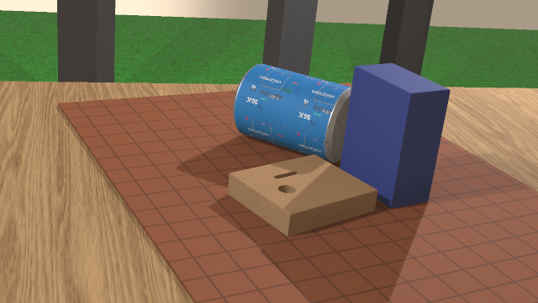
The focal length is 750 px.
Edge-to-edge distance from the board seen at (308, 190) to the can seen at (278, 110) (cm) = 1.1
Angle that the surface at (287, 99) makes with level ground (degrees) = 55
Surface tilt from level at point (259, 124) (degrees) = 75
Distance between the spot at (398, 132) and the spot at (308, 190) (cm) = 9.0
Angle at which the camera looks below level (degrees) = 23
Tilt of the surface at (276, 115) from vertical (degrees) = 8
